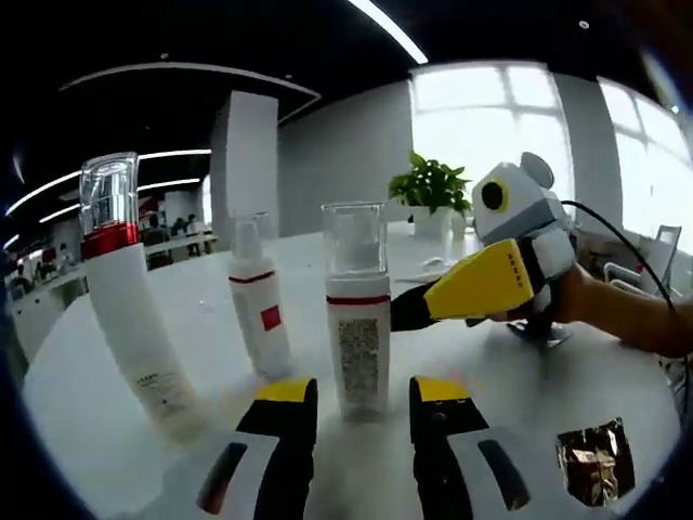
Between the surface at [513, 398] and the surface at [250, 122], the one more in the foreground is the surface at [513, 398].
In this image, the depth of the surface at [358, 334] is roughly 9.3 cm.
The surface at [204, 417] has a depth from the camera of 10.6 cm.
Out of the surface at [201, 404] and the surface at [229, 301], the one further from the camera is the surface at [229, 301].
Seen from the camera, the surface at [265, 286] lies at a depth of 13.8 cm.
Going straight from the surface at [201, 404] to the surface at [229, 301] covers 21.1 cm.
